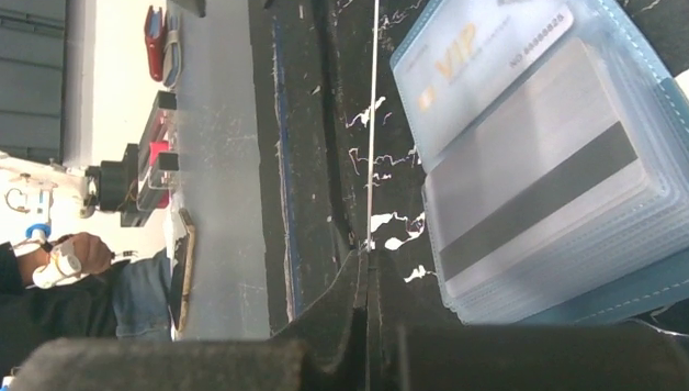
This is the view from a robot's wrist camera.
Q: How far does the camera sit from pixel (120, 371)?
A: About 3.3cm.
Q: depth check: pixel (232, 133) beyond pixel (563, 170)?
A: Yes.
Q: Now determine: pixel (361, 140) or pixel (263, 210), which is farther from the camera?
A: Pixel (263, 210).
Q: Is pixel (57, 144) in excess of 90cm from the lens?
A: Yes.
